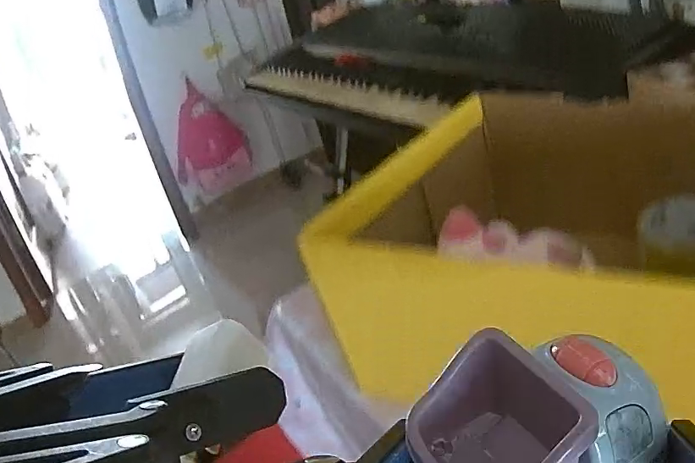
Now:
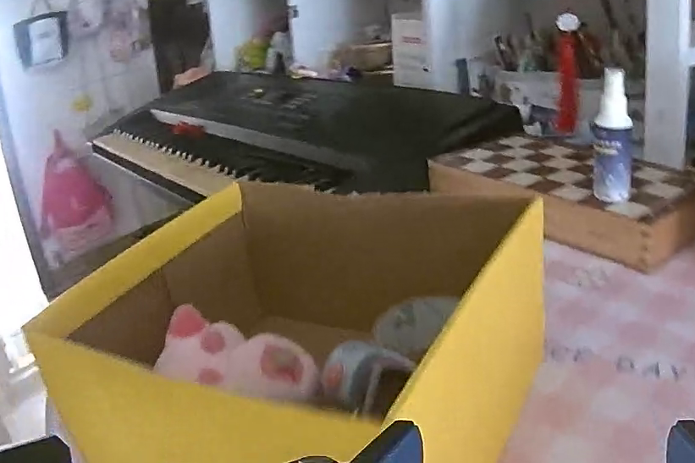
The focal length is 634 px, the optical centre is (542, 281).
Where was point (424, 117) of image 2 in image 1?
[612, 34]
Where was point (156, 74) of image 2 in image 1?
[285, 14]
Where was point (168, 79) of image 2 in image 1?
[301, 18]
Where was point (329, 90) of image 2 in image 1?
[498, 13]
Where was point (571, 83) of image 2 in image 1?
out of view
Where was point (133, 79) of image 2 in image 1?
[263, 21]
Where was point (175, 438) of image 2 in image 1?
[499, 328]
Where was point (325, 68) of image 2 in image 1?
out of view
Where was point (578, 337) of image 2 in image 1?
out of view
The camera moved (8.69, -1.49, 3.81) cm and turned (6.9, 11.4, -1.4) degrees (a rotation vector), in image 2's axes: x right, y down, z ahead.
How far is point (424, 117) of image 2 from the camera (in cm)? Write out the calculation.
Same point in image 1: (612, 34)
Lens distortion: too large to triangulate
Depth ≈ 79.9 cm
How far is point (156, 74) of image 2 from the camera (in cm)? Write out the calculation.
Same point in image 1: (285, 14)
Lens distortion: too large to triangulate
Depth ≈ 214.9 cm
